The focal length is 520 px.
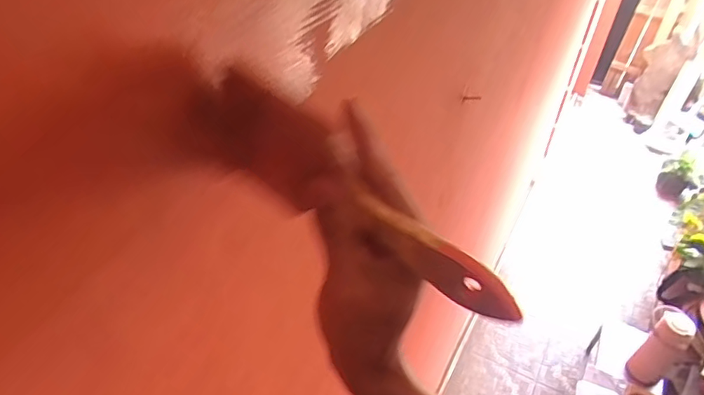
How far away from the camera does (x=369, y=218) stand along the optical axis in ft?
0.860

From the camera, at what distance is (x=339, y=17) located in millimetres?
433

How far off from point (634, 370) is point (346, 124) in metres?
2.684

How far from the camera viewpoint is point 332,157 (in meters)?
0.266

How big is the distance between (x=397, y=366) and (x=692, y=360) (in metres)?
2.591

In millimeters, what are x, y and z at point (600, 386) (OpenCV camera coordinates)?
(1088, 830, 2259)

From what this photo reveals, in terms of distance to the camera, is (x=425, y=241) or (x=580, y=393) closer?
(x=425, y=241)

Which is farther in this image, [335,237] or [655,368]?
[655,368]

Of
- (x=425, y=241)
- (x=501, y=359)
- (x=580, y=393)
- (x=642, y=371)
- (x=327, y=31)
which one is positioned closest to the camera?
(x=425, y=241)

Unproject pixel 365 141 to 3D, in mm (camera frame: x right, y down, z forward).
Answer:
(7, -29, 267)

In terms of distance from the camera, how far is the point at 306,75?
400mm

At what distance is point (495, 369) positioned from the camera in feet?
8.860

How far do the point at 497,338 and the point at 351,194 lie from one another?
2712 millimetres

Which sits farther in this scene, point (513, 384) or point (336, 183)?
point (513, 384)

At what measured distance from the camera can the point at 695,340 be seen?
2.249m

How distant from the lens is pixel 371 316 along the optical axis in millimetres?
264

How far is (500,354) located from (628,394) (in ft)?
2.113

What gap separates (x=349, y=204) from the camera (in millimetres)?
264

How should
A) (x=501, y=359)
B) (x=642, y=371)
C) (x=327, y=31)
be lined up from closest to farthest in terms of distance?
(x=327, y=31) → (x=642, y=371) → (x=501, y=359)

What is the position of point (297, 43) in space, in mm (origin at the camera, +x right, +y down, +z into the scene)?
(-40, -114, 383)

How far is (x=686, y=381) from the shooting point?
240.5 centimetres

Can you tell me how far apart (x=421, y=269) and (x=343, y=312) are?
0.149ft

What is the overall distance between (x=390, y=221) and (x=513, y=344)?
2752 millimetres
